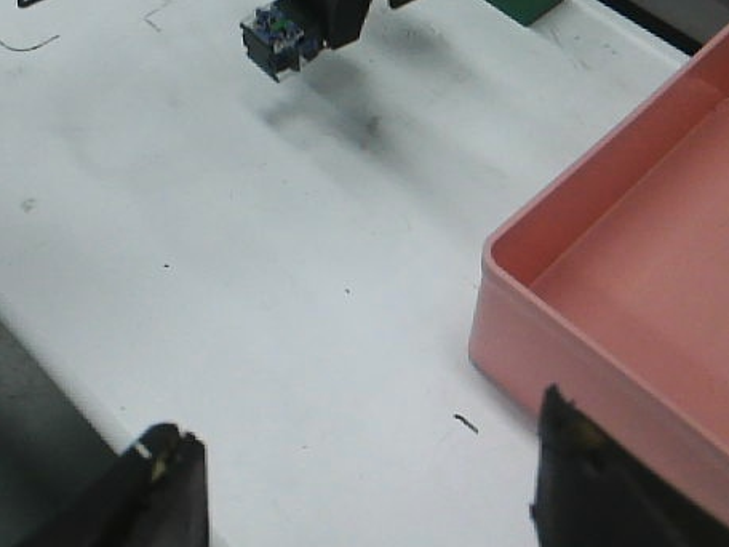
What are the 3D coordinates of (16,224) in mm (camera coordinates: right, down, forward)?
(-206, -29, 466)

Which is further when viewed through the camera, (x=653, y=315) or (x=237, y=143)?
(x=237, y=143)

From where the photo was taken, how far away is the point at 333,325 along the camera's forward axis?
450 mm

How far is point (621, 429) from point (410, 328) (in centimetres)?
13.2

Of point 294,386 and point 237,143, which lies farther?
point 237,143

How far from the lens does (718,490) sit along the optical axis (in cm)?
34.1

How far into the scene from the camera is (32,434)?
44.12 inches

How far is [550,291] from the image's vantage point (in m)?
0.47

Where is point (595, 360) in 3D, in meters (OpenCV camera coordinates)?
(0.100, 0.038, 0.344)

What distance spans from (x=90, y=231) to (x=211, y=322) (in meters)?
0.10

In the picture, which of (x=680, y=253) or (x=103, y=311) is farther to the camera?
(x=680, y=253)

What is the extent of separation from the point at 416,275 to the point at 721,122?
0.25 meters

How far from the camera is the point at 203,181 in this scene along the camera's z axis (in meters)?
0.50

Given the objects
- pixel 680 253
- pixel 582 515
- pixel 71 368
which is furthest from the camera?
pixel 680 253

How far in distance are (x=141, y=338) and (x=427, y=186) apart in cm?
20.3

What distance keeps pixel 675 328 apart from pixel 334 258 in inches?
7.94

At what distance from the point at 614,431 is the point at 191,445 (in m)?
0.30

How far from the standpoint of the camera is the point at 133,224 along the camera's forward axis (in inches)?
18.65

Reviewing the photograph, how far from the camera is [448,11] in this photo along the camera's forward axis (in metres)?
0.60

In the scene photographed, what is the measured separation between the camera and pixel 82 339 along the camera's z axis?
1.416ft

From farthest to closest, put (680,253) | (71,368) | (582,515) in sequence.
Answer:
1. (680,253)
2. (71,368)
3. (582,515)

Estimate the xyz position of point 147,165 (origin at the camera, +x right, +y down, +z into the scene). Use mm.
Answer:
(-138, -69, 499)

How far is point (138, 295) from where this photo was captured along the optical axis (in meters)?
0.45
